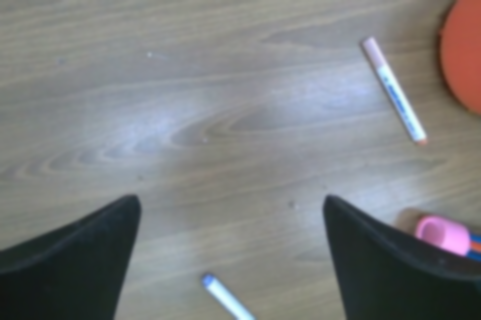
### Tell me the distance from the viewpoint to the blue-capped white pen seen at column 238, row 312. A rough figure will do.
Depth: 13 inches.

